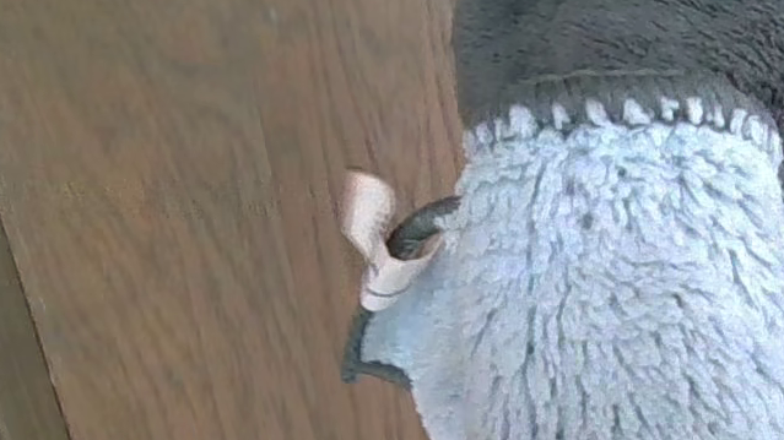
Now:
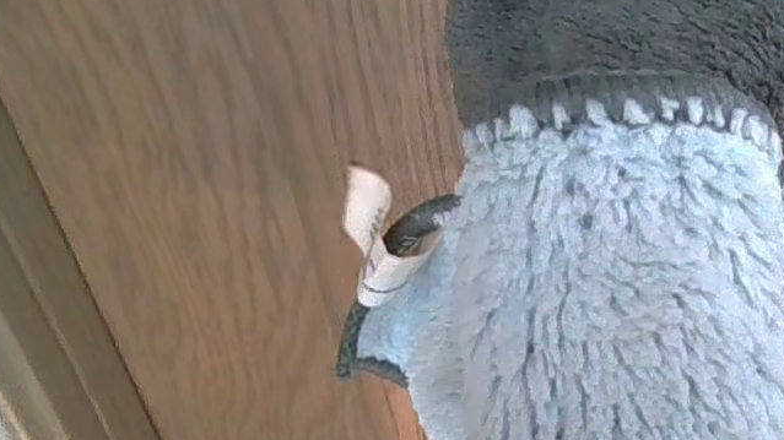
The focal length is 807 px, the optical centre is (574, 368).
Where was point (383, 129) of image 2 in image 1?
out of view
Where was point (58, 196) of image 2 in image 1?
out of view
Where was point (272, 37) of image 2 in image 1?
[339, 383]
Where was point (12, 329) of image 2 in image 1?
out of view
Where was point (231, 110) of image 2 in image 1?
out of view
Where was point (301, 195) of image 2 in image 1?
out of view
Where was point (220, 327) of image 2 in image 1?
out of view
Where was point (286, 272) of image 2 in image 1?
out of view
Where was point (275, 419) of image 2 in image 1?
out of view
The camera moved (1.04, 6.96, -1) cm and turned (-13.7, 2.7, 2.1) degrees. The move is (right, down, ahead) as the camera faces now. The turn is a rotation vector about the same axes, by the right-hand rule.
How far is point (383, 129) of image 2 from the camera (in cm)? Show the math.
Same point in image 1: out of view, so can't triangulate
Depth by eye ≈ 35.9 cm
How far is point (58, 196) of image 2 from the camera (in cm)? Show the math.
Same point in image 1: out of view, so can't triangulate
Depth by eye ≈ 37.2 cm
